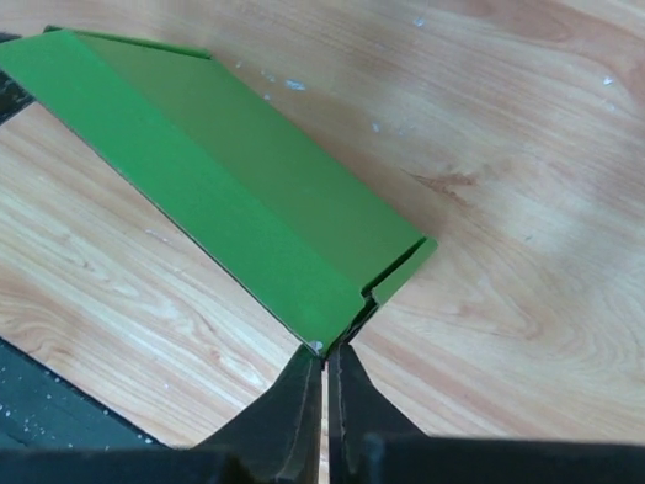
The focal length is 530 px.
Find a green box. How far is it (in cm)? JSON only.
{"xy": [291, 222], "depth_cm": 14.7}
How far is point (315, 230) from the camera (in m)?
0.15
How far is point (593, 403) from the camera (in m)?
0.21
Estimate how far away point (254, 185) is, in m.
0.15
